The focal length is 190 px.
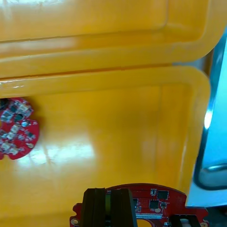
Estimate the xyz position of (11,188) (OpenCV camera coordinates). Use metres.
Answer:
(-0.148, 0.110, 0.269)

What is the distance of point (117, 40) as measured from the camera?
0.500 ft

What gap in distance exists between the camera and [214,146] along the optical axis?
26.8 cm

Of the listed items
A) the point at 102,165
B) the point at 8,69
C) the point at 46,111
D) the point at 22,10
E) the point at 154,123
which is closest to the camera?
the point at 8,69

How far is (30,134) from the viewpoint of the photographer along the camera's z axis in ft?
0.70

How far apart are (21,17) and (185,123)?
18.4 cm

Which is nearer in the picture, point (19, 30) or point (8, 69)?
point (8, 69)

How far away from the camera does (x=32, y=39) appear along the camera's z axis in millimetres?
180

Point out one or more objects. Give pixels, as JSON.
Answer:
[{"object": "round red circuit board", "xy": [151, 205]}]

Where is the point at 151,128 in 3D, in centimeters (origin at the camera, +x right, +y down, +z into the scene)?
(4.9, 2.0, 24.5)

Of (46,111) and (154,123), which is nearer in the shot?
(46,111)

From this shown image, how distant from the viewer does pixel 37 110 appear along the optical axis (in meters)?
0.22

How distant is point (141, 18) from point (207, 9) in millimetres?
72

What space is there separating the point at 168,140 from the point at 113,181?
115 mm

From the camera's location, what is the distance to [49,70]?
0.13 metres

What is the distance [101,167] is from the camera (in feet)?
0.88

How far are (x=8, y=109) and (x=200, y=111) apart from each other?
0.645 feet

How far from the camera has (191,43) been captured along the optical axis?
134 mm
